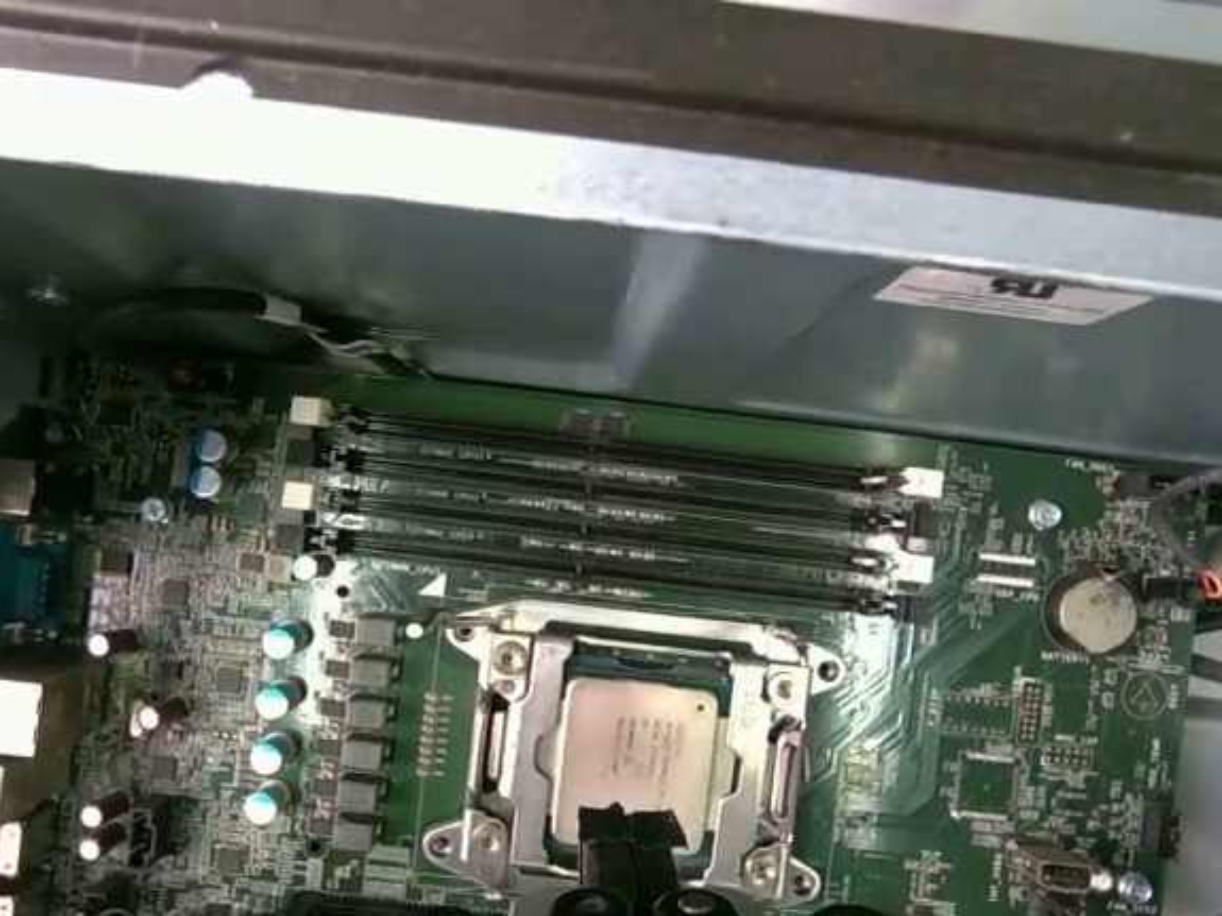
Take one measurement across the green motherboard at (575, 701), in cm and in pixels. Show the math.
Physical span ≈ 28.4 cm
Edge pixels: (89, 689), (1181, 716)
Span in pixels = √((1181 − 89)² + (716 − 689)²) = 1092 px
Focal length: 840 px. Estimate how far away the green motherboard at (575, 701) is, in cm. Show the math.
Depth = focal length × physical span / span in pixels = 840 × 28.4 / 1092 = 21.8 cm
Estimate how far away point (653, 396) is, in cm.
21.1
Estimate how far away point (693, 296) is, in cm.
12.6
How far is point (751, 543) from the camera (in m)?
0.215
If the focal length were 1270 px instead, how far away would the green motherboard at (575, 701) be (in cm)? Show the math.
Depth = focal length × physical span / span in pixels = 1270 × 28.4 / 1092 = 33.0 cm
